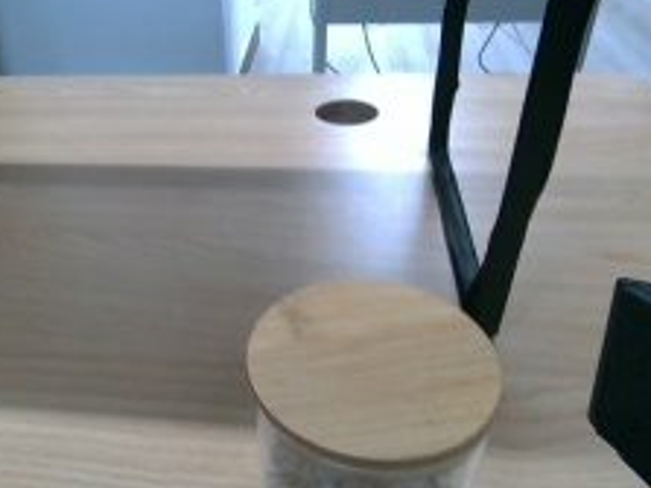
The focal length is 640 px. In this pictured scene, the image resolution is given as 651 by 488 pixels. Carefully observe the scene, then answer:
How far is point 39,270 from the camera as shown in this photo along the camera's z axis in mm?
343

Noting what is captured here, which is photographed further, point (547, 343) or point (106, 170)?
point (106, 170)

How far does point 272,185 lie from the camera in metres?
0.432

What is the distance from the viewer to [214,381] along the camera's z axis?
283mm

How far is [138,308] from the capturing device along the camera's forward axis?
321mm

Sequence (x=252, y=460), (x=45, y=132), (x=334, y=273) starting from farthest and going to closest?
(x=45, y=132)
(x=334, y=273)
(x=252, y=460)

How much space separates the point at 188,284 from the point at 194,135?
191 mm

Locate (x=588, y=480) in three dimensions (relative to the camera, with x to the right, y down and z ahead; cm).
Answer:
(9.9, 9.1, 25.8)

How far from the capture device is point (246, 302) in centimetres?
33.0

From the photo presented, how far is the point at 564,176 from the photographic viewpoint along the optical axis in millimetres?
464

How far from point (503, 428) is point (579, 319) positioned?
0.087 m

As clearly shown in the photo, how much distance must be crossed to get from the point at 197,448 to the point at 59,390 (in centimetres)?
7.2

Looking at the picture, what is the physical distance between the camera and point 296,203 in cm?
41.4

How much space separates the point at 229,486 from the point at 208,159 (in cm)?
27.6

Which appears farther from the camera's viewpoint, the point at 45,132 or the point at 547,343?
the point at 45,132

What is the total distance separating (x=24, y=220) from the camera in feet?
1.261

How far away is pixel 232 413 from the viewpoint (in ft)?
0.881

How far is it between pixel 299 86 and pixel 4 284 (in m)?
0.342

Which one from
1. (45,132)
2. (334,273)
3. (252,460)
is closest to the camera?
(252,460)

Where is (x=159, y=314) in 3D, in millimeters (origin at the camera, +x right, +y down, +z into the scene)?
(-86, 36, 318)

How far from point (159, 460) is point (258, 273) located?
0.130m

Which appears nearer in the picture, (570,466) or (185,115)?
(570,466)

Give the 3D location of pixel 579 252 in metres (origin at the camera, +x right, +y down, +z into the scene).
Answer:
(0.142, 0.005, 0.389)
